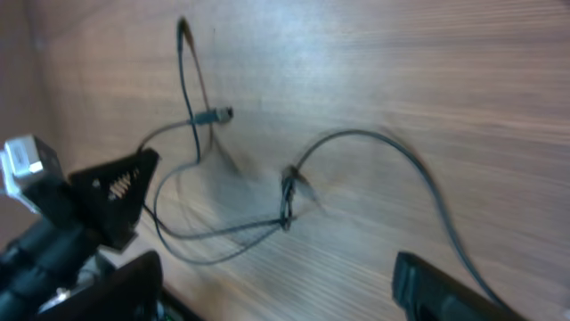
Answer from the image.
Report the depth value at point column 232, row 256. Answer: roughly 37.4cm
